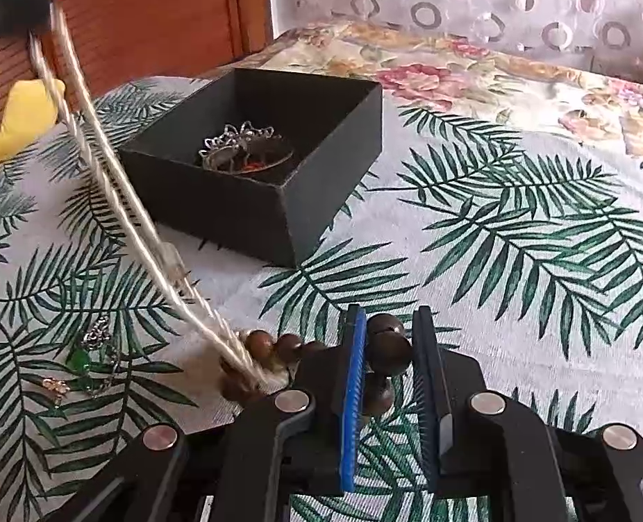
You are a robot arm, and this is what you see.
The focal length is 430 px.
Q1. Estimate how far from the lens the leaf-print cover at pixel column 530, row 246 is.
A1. 8.8 inches

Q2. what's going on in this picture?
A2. a black gripper is reaching over a leaf-patterned cloth with brown beads, some small jewelry, and an open black box with silvery jewelry inside, while a beige cord-like strand hangs in from the upper left.

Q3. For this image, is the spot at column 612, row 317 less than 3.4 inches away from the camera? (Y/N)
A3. N

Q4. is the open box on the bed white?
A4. no, the open box is black.

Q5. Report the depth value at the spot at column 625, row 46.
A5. 54.4 inches

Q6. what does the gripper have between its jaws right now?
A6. it has some dark brown round beads between its jaws.

